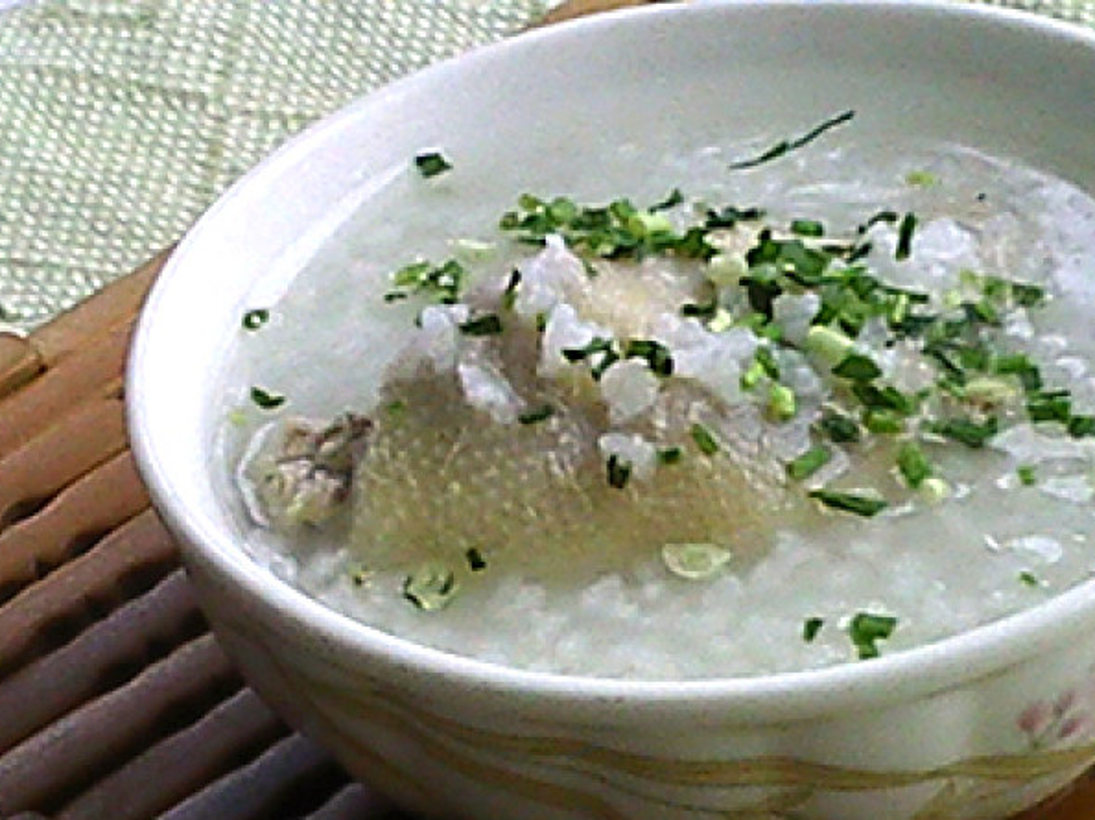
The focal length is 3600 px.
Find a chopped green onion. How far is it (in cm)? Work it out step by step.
Location: (793, 142)
Edges: (730, 168), (854, 113)
Span in pixels = √((854 - 730)² + (168 - 113)²) = 136 px
Real span ≈ 1.6 cm
Distance = focal length · real span / span in pixels = 3600 · 1.6 / 136 = 42.4 cm
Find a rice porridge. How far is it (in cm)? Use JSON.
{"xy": [721, 408], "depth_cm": 36.6}
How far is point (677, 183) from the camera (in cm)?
41.9
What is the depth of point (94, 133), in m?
0.53
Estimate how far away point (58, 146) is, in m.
0.53
